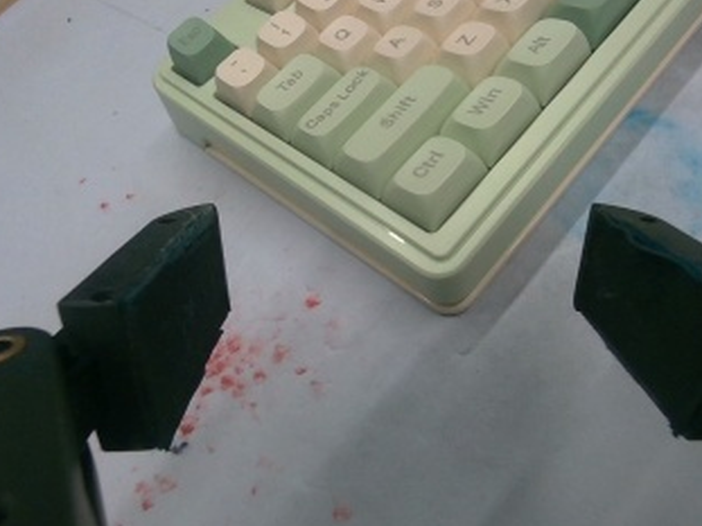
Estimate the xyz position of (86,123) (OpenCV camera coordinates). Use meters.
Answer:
(-0.125, -0.066, 0.238)

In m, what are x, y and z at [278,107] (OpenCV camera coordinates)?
(-0.021, -0.046, 0.146)

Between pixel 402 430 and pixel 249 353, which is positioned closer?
pixel 402 430

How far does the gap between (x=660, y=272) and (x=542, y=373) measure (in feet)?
0.153

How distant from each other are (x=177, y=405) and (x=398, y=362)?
62 mm

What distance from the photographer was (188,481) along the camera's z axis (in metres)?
0.134

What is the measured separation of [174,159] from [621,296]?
17.5cm

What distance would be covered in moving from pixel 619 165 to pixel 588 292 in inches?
2.31

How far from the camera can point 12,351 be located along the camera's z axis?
71 millimetres

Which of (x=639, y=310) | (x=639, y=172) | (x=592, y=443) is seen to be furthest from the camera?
(x=639, y=172)

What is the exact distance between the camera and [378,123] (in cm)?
13.3

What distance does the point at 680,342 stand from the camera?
74 mm

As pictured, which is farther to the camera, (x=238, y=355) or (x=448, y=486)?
(x=238, y=355)

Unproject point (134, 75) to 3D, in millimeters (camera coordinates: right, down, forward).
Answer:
(-106, -92, 245)

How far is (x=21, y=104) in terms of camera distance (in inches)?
10.55

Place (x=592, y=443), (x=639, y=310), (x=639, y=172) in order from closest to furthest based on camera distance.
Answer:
1. (x=639, y=310)
2. (x=592, y=443)
3. (x=639, y=172)

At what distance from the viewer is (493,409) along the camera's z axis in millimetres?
116

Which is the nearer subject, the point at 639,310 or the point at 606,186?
the point at 639,310

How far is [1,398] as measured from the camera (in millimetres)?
63

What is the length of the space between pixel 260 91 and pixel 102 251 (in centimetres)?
9.1

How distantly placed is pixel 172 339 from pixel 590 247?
0.261 feet

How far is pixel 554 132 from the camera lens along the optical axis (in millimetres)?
123

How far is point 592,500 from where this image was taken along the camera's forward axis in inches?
3.97
